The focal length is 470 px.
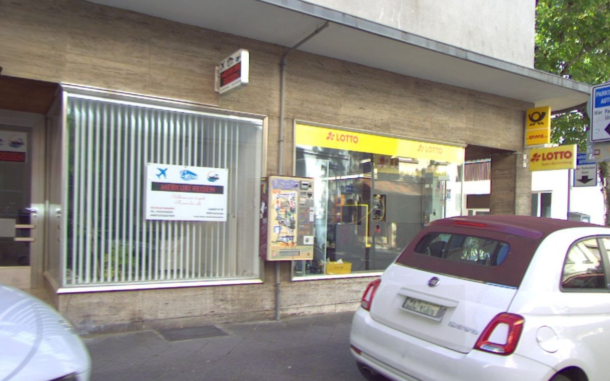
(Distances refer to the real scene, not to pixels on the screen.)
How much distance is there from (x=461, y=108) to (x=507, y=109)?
1255mm

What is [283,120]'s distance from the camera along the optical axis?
639 centimetres

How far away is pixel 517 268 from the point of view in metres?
3.14

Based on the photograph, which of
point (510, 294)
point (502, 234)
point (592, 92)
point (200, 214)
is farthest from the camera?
point (592, 92)

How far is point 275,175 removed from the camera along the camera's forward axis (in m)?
5.85

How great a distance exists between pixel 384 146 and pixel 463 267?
4.26 m

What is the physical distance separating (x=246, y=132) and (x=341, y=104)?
1.46m

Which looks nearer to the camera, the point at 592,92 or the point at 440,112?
the point at 592,92

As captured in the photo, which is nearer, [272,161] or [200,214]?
[200,214]

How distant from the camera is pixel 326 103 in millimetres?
6783

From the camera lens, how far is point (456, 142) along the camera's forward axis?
830 centimetres

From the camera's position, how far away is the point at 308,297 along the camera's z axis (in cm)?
643

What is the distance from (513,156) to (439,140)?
6.80 feet

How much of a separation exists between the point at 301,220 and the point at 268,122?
1317 millimetres

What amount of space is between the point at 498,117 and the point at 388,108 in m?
2.75

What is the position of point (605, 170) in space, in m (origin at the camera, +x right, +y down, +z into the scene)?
(9.99, -0.61, 16.70)

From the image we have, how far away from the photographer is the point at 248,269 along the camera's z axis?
248 inches

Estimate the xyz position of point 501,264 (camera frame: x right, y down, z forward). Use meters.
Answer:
(1.29, 0.47, 3.21)

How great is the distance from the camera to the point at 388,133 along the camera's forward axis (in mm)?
7469

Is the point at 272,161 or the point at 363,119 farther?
the point at 363,119

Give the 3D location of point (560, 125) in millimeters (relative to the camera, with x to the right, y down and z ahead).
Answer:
(8989, -2176, 17605)

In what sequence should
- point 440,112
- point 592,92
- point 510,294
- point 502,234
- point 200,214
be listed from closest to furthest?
point 510,294 < point 502,234 < point 200,214 < point 592,92 < point 440,112

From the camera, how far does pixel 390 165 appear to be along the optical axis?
8201mm
